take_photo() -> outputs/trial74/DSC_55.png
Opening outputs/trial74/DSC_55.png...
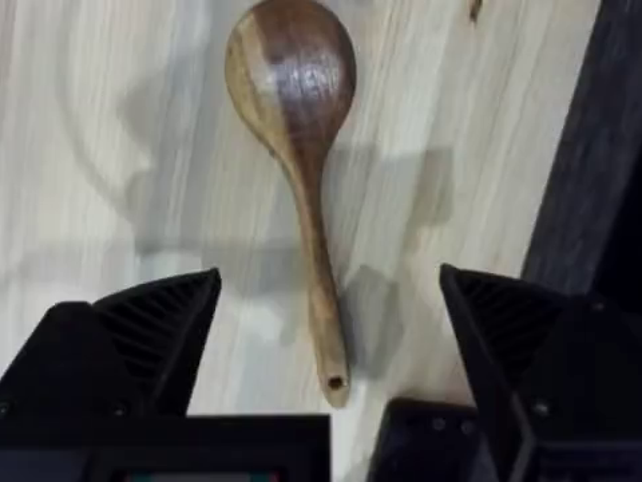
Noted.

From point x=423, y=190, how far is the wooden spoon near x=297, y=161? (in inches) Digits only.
3.2
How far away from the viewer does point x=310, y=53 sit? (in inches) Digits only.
10.1
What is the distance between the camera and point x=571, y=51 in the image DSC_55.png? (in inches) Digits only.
11.7
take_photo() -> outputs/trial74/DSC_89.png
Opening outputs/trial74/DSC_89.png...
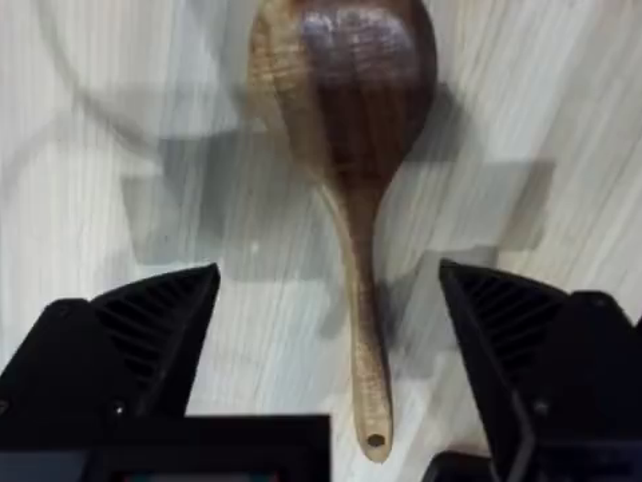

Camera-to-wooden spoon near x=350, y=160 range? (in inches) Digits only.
7.5
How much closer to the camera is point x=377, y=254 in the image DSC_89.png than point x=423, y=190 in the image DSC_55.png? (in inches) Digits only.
3.0
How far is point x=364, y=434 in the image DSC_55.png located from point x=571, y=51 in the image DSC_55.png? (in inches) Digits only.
10.9
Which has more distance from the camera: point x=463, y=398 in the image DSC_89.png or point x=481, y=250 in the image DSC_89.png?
point x=463, y=398 in the image DSC_89.png
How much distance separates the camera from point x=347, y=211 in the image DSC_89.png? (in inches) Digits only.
7.9
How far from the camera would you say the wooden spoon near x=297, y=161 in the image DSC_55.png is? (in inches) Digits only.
10.6
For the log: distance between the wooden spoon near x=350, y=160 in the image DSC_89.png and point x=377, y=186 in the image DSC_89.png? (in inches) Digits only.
0.6
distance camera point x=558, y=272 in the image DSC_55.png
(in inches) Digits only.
49.4
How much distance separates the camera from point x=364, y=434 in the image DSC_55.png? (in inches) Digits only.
13.0
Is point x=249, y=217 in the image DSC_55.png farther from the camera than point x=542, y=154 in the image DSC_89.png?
yes
